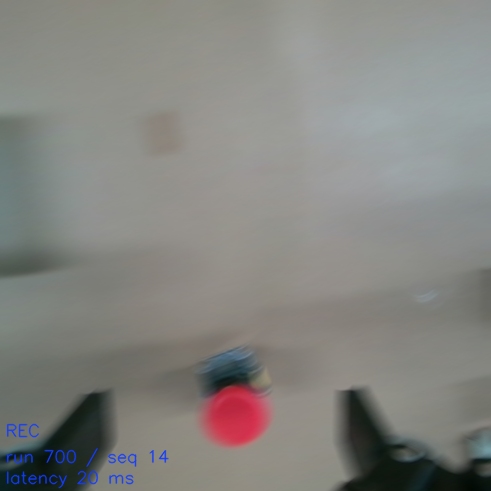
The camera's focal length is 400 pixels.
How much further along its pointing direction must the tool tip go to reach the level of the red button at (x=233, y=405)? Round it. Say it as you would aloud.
three inches
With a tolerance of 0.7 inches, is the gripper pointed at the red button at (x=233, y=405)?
no
